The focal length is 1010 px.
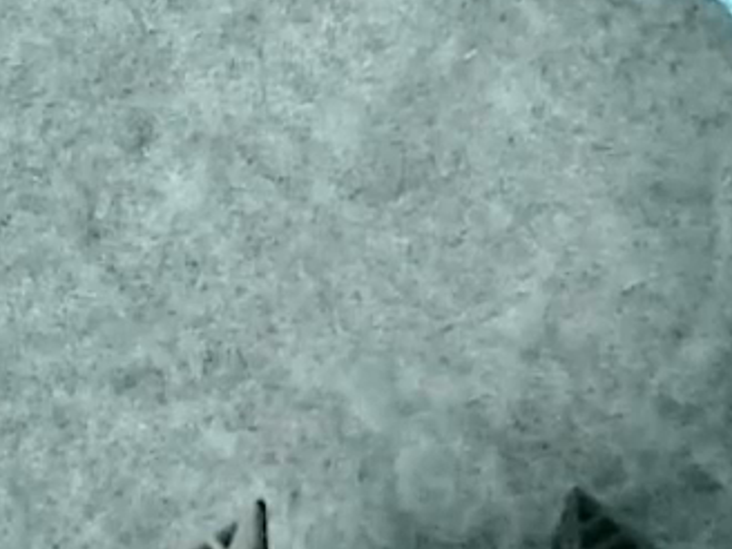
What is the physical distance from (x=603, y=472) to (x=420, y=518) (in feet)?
0.09

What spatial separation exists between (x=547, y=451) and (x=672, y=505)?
0.02 meters

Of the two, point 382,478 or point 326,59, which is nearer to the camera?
point 382,478

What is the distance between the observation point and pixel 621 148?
15.7 cm

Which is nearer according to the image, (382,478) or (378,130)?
(382,478)

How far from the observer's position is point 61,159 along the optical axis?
7.06 inches

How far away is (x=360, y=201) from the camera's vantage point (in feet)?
0.54

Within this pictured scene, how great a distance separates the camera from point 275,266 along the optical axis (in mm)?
163

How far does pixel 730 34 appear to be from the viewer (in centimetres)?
16.0

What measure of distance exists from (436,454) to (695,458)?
36mm

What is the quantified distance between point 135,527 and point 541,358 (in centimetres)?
6.7

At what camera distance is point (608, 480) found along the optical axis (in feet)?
0.46

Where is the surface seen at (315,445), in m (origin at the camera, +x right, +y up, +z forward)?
(-0.008, -0.026, 0.150)

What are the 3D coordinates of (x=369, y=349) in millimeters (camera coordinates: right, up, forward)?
(1, -11, 154)

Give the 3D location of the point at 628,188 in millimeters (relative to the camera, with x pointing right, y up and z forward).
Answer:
(40, 13, 154)

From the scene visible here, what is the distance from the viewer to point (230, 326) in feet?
0.53

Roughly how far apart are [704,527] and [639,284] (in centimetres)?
3.6

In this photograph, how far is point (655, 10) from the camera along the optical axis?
0.16 metres

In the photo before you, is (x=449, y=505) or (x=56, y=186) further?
(x=56, y=186)

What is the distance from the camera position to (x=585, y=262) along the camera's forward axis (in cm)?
15.1

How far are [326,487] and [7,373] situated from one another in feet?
0.19
